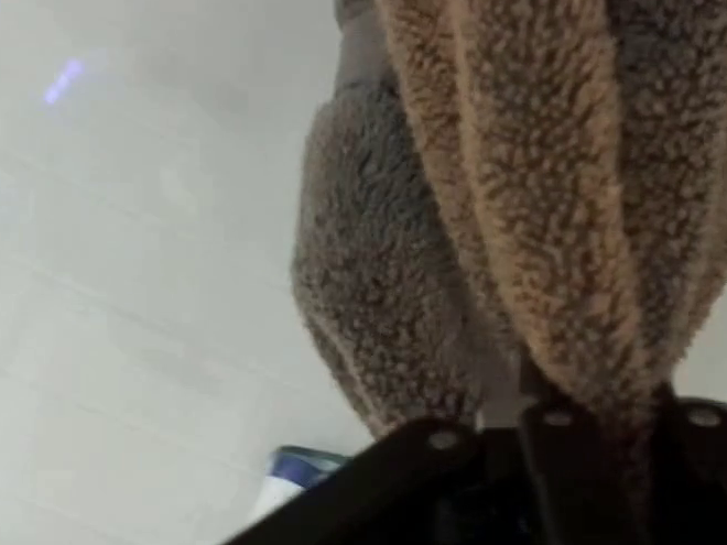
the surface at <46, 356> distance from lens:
85.8 centimeters
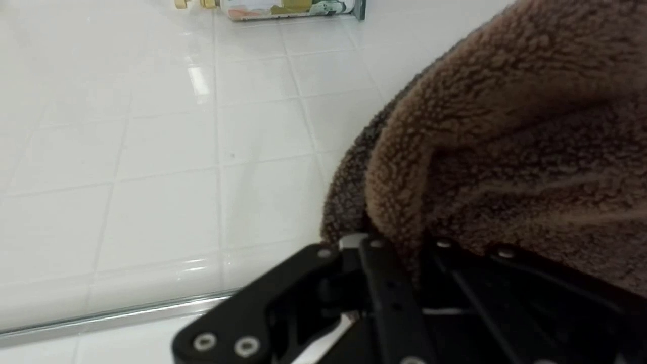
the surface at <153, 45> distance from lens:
60.2 centimeters
